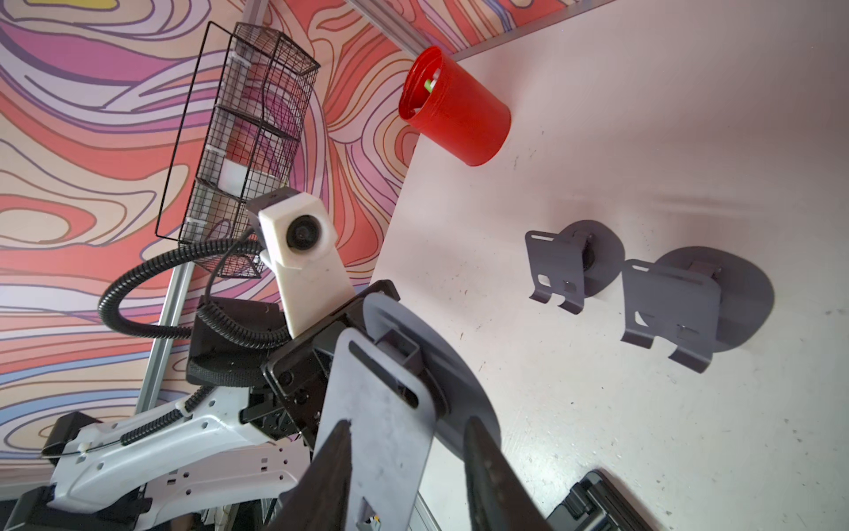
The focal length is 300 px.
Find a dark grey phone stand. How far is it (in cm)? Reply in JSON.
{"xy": [576, 259], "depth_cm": 29.5}
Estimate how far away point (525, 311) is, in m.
0.394
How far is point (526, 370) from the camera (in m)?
0.375
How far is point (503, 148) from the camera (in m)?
0.491
